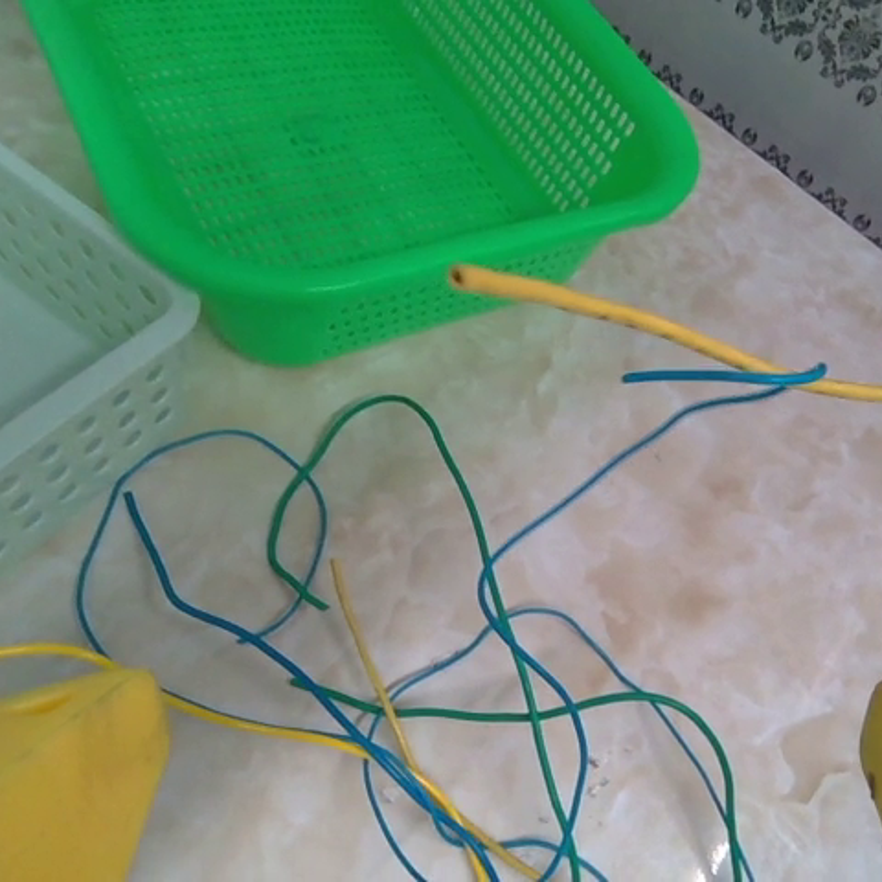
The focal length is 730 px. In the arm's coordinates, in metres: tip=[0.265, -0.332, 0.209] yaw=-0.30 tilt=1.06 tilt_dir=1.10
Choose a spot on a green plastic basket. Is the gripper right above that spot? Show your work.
Green plastic basket: at (304, 157)
Going straight down, the gripper lands at: (354, 839)
Gap right in the image ≈ -0.070 m
Gap up in the image ≈ 0.336 m
Image right, in the arm's axes = (cos(yaw), sin(yaw)) = (cos(-0.30), sin(-0.30)) = (0.955, -0.296)
Image up, in the arm's axes = (-sin(yaw), cos(yaw)) = (0.296, 0.955)
Move = gap right × image right + gap up × image up = -0.070 × (0.955, -0.296) + 0.336 × (0.296, 0.955) = (0.033, 0.342) m
Target = tip + move = (0.265, -0.332) + (0.033, 0.342) = (0.298, 0.010) m
Length of the move = √(0.033² + 0.342²) = 0.344 m
Lined up (within 0.02 m)? 0.344 ≥ 0.02, so no
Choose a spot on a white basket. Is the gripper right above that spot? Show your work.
White basket: at (57, 329)
Going straight down, the gripper lands at: (354, 839)
Gap right in the image ≈ -0.154 m
Gap up in the image ≈ 0.192 m
Image right, in the arm's axes = (cos(yaw), sin(yaw)) = (cos(-0.30), sin(-0.30)) = (0.955, -0.296)
Image up, in the arm's axes = (-sin(yaw), cos(yaw)) = (0.296, 0.955)
Move = gap right × image right + gap up × image up = -0.154 × (0.955, -0.296) + 0.192 × (0.296, 0.955) = (-0.090, 0.229) m
Target = tip + move = (0.265, -0.332) + (-0.090, 0.229) = (0.175, -0.103) m
Length of the move = √((-0.090)² + 0.229²) = 0.246 m
Lined up (within 0.02 m)? 0.246 ≥ 0.02, so no
